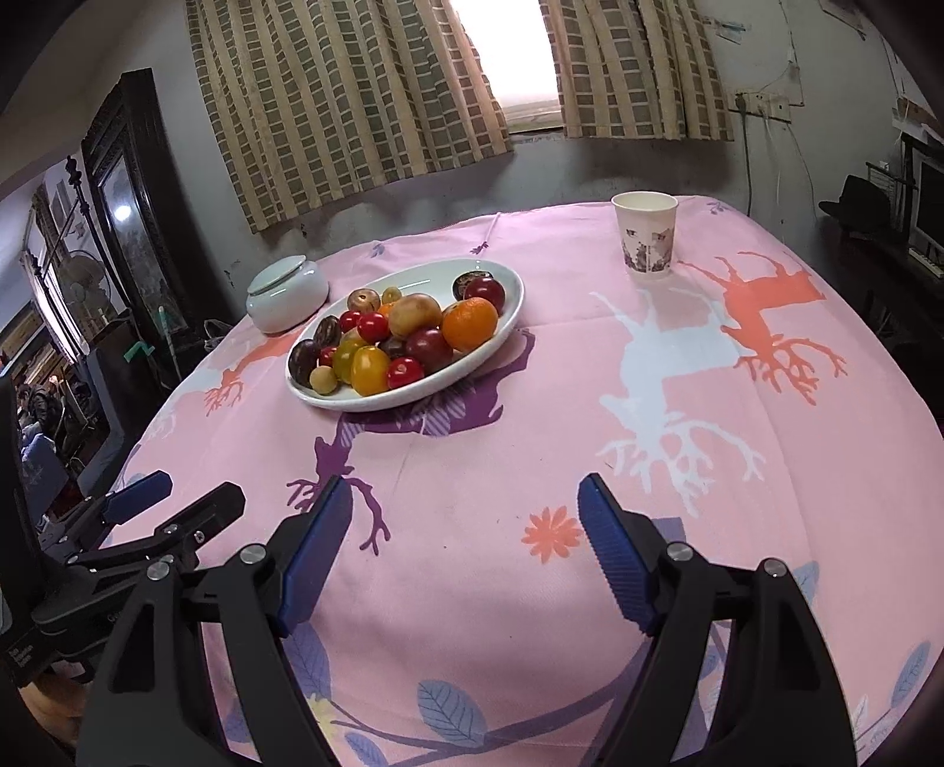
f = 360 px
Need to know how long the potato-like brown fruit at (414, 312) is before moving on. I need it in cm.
approx. 4.4 cm
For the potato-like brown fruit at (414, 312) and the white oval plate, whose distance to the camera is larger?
the white oval plate
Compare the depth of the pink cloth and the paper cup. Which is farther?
the paper cup
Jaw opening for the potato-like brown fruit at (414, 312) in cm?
approx. 3.0 cm
